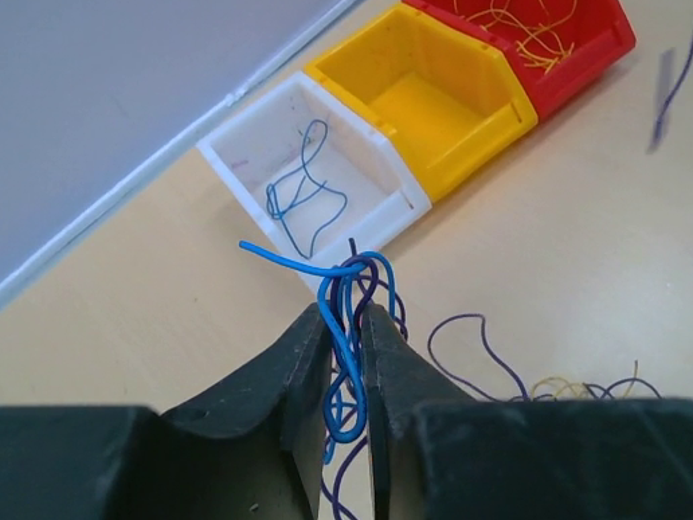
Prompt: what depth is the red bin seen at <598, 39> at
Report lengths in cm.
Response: 44.7 centimeters

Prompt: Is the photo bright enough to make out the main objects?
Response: Yes, the scene is lit well enough to see the main objects clearly.

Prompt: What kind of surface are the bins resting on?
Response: They are resting on a smooth, light tan surface, like a tabletop.

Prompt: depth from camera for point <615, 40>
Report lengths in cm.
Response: 45.3 centimeters

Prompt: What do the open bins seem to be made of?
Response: They seem to be made of molded plastic.

